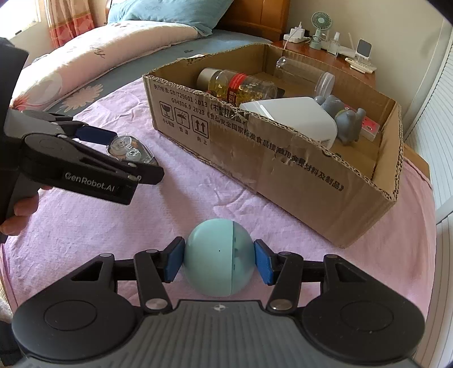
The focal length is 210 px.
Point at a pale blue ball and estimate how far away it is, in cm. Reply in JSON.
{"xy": [219, 253], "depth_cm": 12.0}
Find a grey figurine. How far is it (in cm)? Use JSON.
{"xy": [348, 120], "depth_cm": 19.6}
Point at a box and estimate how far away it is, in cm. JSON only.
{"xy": [321, 185], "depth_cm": 13.2}
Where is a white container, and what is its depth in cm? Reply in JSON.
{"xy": [302, 114], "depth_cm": 18.0}
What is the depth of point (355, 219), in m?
0.126
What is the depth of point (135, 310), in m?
0.053
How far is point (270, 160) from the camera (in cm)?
15.1
